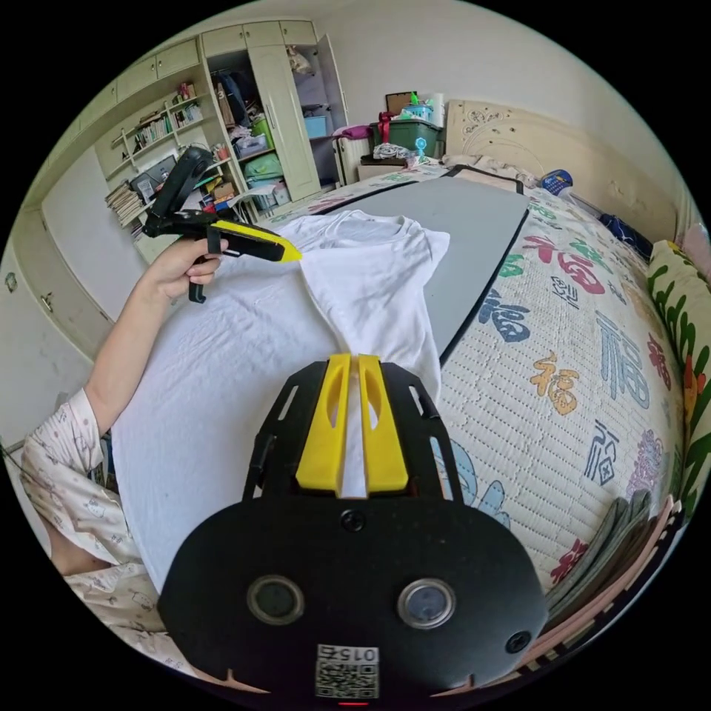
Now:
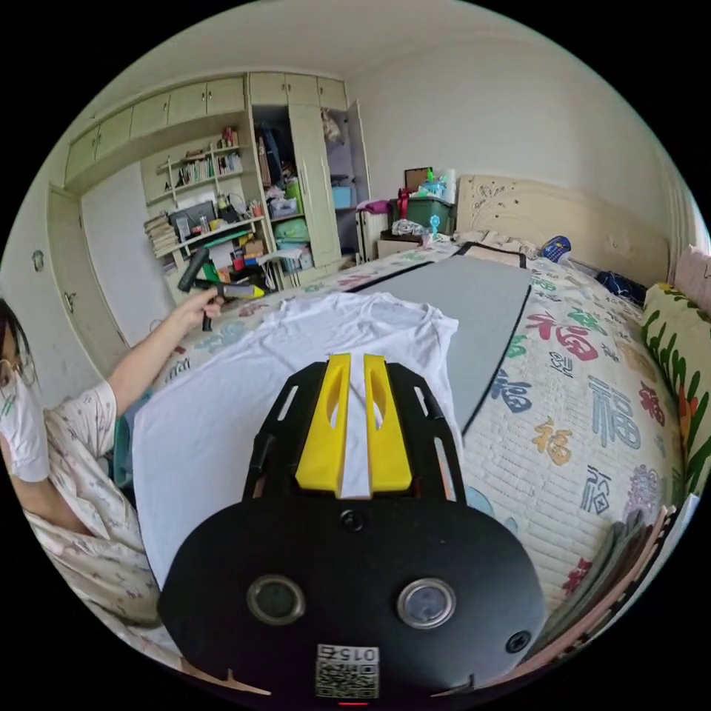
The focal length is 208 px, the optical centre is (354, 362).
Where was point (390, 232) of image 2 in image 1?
[372, 156]
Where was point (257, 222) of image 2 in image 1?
[224, 165]
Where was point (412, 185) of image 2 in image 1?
[394, 109]
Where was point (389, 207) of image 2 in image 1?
[370, 131]
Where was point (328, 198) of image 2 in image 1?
[301, 130]
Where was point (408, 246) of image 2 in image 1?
[391, 169]
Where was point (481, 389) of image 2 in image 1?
[467, 311]
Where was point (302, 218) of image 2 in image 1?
[273, 152]
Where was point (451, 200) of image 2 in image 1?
[439, 123]
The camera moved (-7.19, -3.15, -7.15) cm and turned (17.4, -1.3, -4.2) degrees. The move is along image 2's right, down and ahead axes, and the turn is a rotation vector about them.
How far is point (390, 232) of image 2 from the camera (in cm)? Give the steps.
Match in image 1: (372, 156)
Lens distortion: too large to triangulate
Depth ≈ 243.2 cm
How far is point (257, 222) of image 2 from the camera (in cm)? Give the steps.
Match in image 1: (224, 165)
Lens distortion: too large to triangulate
Depth ≈ 256.8 cm
